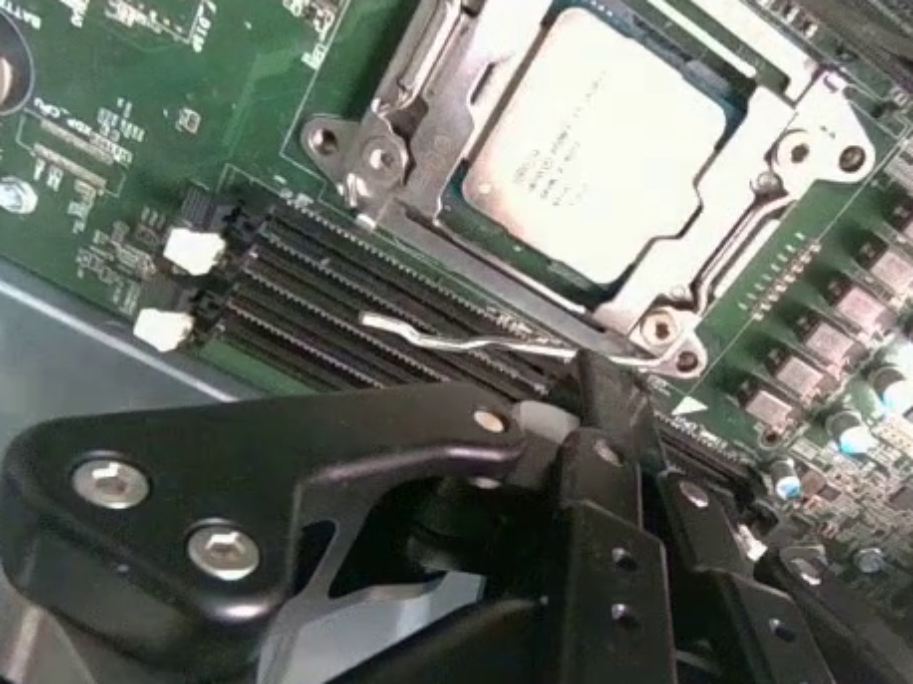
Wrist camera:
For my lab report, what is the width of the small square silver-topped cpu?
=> 4.3 centimetres.
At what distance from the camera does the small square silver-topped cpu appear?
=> 15.8 centimetres.
